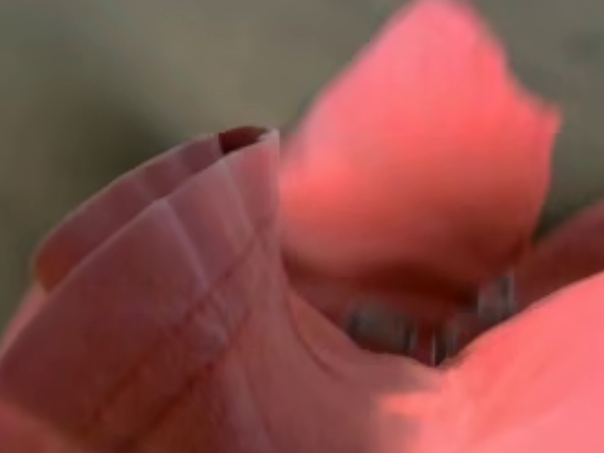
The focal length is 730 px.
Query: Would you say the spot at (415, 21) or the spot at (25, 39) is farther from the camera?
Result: Given the spot at (415, 21) and the spot at (25, 39), the farther one from the lens is the spot at (415, 21).
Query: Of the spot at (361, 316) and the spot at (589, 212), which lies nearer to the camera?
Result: Looking at the spot at (361, 316) and the spot at (589, 212), the camera sits closer to the spot at (361, 316).
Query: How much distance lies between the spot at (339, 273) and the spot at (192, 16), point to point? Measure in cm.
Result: A straight line from the spot at (339, 273) to the spot at (192, 16) would be 18.6 cm long.
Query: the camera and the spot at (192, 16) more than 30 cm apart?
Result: yes
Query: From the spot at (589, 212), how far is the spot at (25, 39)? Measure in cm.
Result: The estimated distance from the spot at (25, 39) to the spot at (589, 212) is 36.6 cm.
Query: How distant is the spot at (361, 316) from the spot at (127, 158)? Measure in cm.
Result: A string stretched from the spot at (127, 158) to the spot at (361, 316) would measure 15.4 cm.
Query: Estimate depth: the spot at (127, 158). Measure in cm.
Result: The distance from the camera to the spot at (127, 158) is 40.1 cm.
